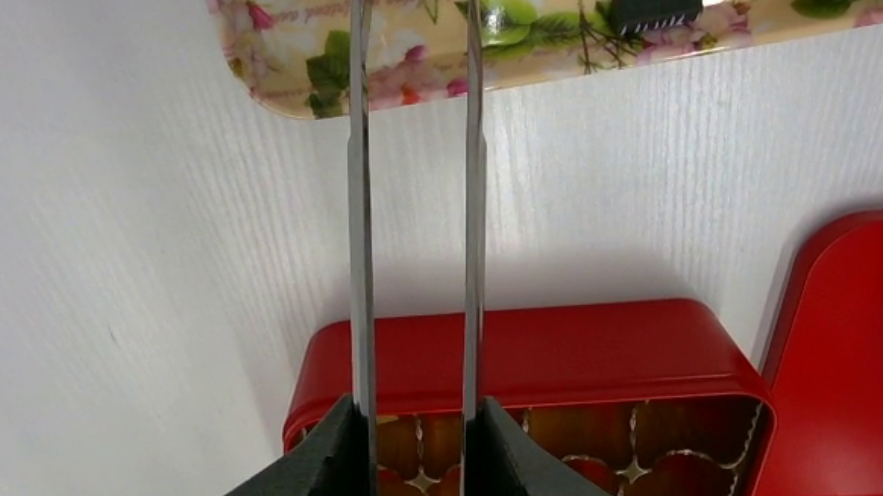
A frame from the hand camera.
quick one: in the image, would the lid @ (839, 369) go down or up to get to the floral tray @ (282, 20)?
Answer:
up
Which horizontal direction in the frame leads the lid @ (839, 369) to the floral tray @ (282, 20)?
Answer:
left
